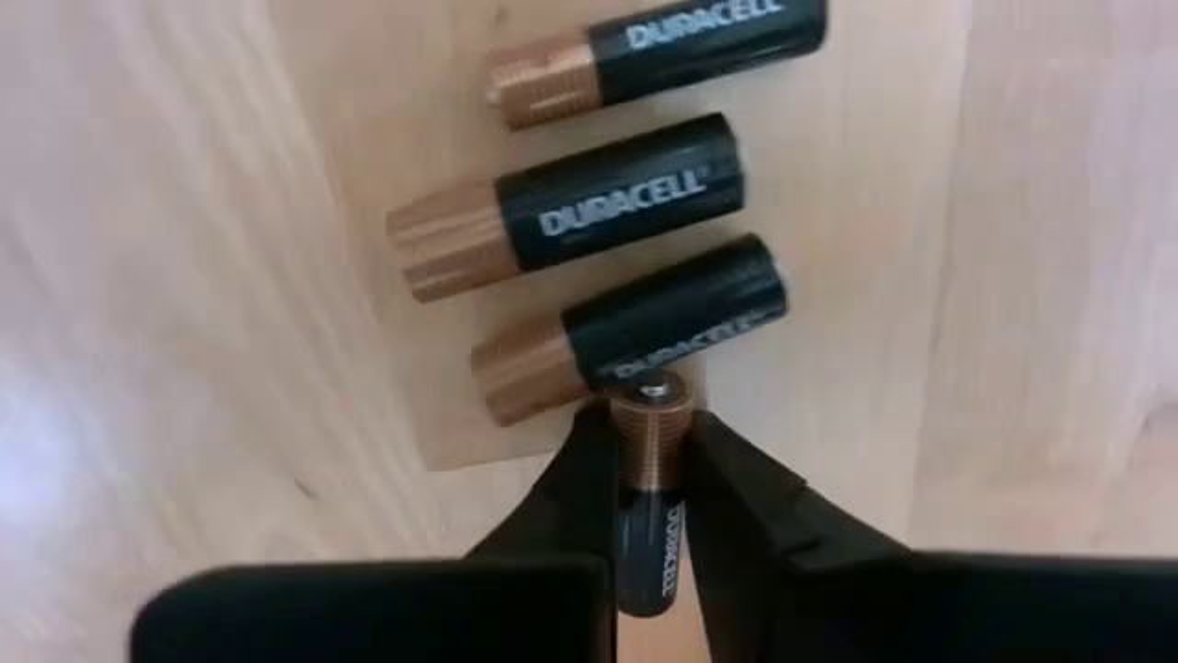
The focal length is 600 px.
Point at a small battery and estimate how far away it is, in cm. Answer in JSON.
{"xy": [488, 231], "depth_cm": 7.0}
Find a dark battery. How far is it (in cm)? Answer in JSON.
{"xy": [578, 350], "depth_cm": 7.8}
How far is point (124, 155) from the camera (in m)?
0.07
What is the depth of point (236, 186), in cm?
6.8
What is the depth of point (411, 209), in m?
0.07
